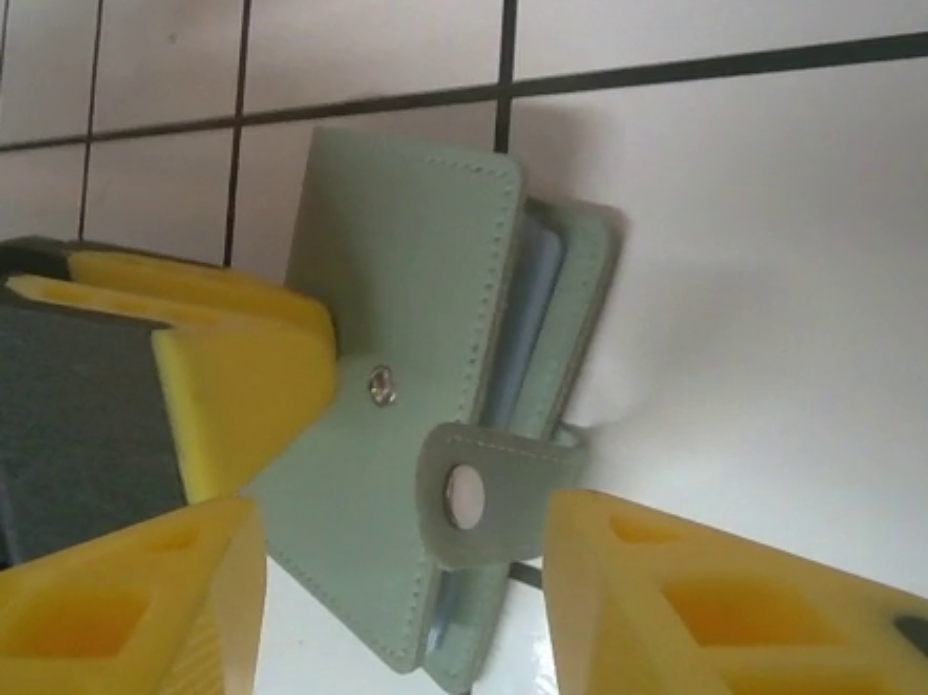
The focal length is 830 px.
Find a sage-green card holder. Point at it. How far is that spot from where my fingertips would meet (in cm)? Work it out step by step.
Where the fingertips would meet: pixel (403, 535), depth ≈ 9.3 cm
Sage-green card holder: pixel (408, 221), depth ≈ 17.4 cm
Forward = object depth - fingertip depth = 17.4 - 9.3 = 8.1 cm
Right of the fingertips ≈ 0.3 cm
Down from the fingertips ≈ -3.6 cm
Distance = sqrt(forward^2 + right^2 + down^2) = sqrt(8.1^2 + 0.3^2 + (-3.6)^2) = 8.9 cm
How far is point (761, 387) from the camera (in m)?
0.139
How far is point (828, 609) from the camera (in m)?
0.064
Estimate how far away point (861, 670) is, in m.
0.057
